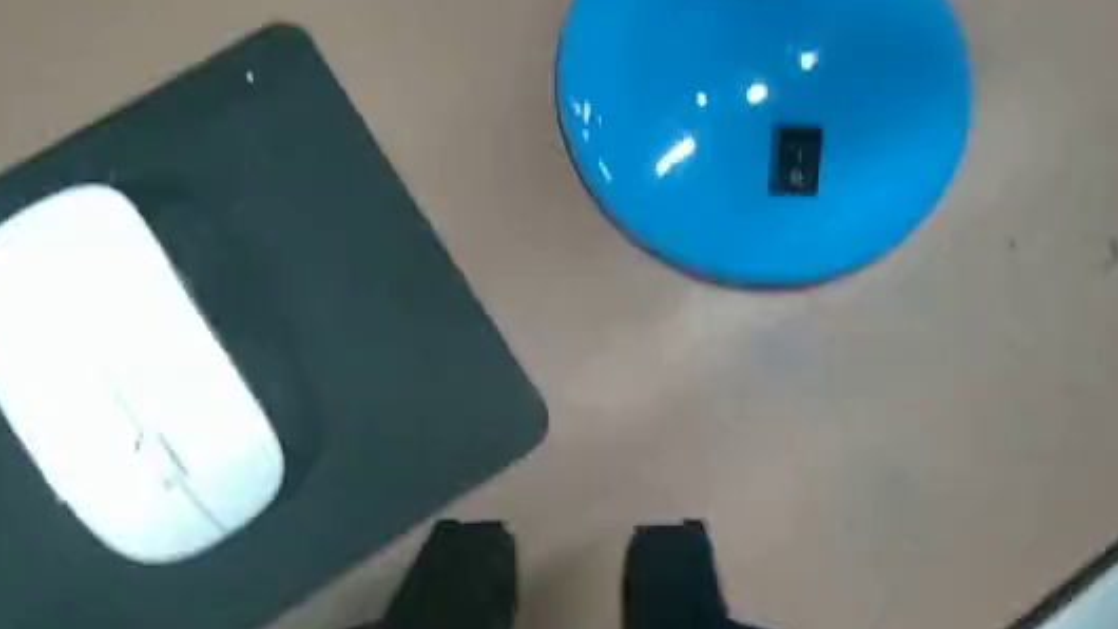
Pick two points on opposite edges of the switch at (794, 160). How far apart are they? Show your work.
True span: about 2.0 cm
Opposite edges: (792, 194), (798, 125)
Apparent span = sqrt((798 - 792)^2 + (194 - 125)^2) = 69 px
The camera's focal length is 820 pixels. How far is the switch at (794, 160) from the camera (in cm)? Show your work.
Depth = focal length * true span / apparent span = 820 * 2.0 / 69 = 23.8 cm
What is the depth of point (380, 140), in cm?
26.5
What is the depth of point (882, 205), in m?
0.265
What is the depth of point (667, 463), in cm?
25.8
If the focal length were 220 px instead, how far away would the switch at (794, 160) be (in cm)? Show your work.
Depth = focal length * true span / apparent span = 220 * 2.0 / 69 = 6.4 cm
